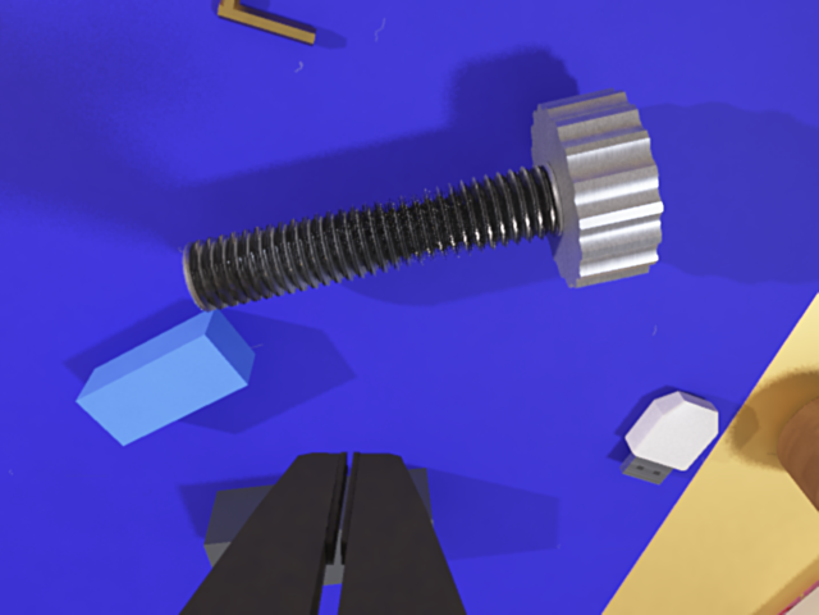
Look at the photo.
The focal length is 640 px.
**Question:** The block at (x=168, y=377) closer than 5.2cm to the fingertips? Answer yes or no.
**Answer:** no

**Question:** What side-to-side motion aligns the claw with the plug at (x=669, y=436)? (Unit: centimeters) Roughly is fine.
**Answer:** right: 9

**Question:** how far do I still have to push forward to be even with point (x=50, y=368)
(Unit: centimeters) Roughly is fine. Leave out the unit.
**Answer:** 6

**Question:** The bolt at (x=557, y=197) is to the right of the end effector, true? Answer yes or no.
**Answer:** yes

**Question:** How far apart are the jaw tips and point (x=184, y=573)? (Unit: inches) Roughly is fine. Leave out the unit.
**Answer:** 6

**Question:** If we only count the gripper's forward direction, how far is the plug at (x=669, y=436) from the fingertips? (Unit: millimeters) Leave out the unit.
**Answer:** 69

